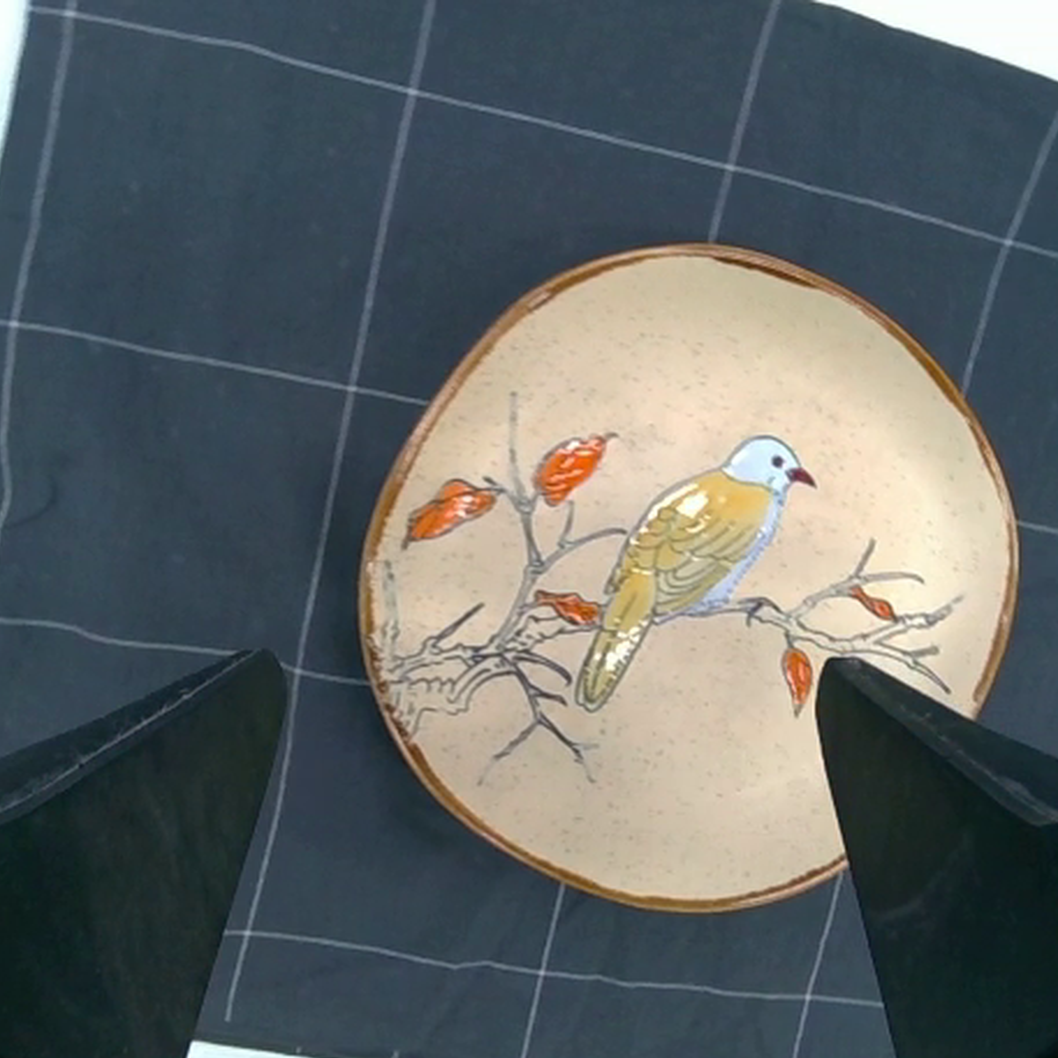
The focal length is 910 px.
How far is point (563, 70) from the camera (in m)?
0.269
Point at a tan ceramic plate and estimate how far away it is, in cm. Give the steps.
Pixel: (686, 579)
Endpoints: (468, 823), (900, 330)
Size in pixels = √((900 − 468)² + (823 − 330)²) = 655 px
Physical size ≈ 19.4 cm
Depth = focal length × physical size / size in pixels = 910 × 19.4 / 655 = 27.0 cm
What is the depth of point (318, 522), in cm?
27.5
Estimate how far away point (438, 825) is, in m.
0.288
